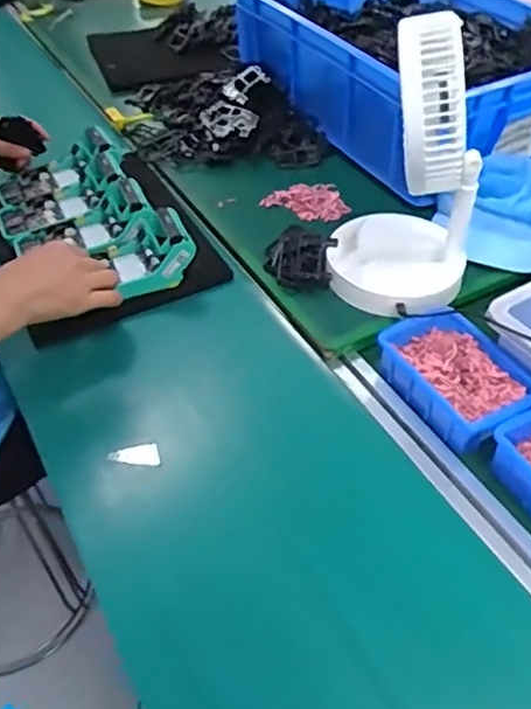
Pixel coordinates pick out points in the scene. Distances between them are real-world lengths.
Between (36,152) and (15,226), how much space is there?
0.431ft

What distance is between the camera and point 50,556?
1340mm

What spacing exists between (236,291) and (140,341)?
0.417 feet

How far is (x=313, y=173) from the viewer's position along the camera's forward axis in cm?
95.0

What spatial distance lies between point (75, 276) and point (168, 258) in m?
0.122

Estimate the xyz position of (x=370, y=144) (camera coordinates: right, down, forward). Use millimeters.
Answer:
(143, -286, 899)

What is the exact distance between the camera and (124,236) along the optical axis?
774mm

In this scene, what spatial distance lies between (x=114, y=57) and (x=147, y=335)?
2.133ft

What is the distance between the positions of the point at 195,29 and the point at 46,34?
0.947 ft

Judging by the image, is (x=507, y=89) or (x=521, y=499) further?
(x=507, y=89)

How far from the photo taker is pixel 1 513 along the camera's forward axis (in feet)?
4.170

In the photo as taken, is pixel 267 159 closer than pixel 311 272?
No

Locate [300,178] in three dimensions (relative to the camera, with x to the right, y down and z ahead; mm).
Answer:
(50, -253, 947)

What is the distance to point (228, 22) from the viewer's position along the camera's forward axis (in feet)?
4.045

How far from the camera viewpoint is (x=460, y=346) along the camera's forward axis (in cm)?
66.9

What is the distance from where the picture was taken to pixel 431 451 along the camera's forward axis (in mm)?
659

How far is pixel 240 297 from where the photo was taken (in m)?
0.783

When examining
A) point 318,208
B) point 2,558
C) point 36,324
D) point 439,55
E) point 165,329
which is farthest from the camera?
point 2,558

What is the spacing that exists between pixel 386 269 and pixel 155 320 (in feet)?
0.884

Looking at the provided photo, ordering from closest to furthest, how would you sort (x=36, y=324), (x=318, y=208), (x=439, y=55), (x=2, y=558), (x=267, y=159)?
(x=439, y=55), (x=36, y=324), (x=318, y=208), (x=267, y=159), (x=2, y=558)

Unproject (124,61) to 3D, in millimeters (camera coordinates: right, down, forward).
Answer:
(-246, -510, 1151)

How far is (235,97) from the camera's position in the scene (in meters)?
0.977

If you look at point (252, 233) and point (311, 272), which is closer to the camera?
point (311, 272)
